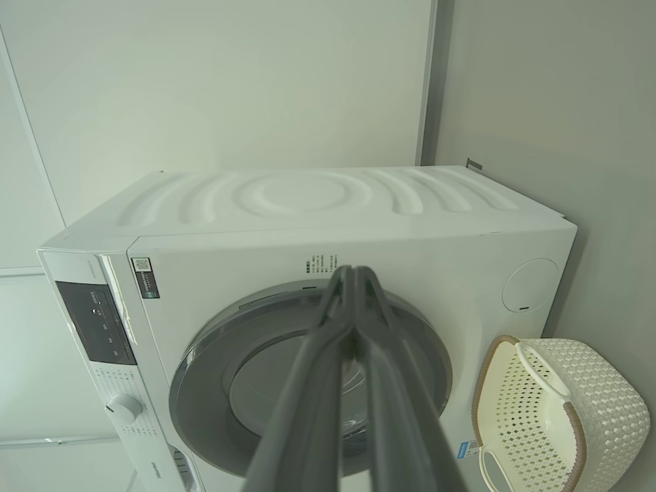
Please tell me the depth of the spot at pixel (410, 333) as seen from the camera. No need to be exact.
It's about 46 centimeters away.

I'd like to know how much farther the spot at pixel (195, 60) is than the spot at pixel (534, 411) from where the camera is. No need to be exact.
Looks like 21 centimeters.

i need the depth for the spot at pixel (23, 329)
No need to be exact.
Somewhere near 107 centimeters.

Depth reading at the spot at pixel (78, 18)? No need to be exact.
Around 75 centimeters.

